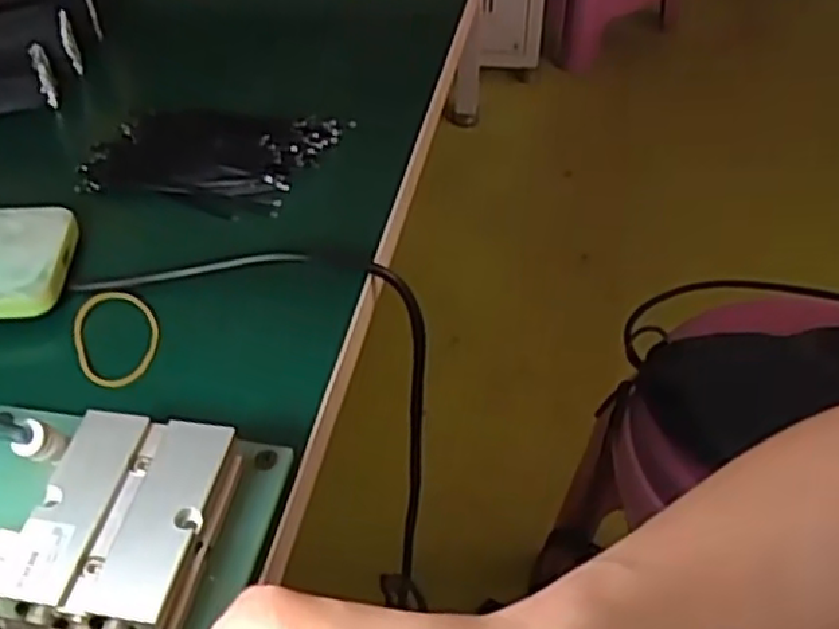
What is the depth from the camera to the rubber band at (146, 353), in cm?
38.3
